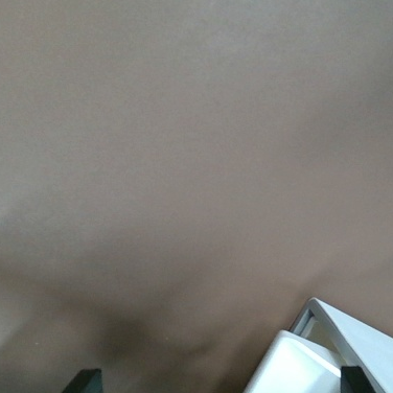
What direction, left or right, puts the gripper in line with the drawer seen at (277, 392)?
right

Robot, how far forward along the gripper's axis is the drawer seen at (277, 392) from your fingertips? Answer in cm. Round it. Number only.
19

Determine, in the wrist camera frame, whether the TCP must shift up or down to point straight at the drawer seen at (277, 392).
down

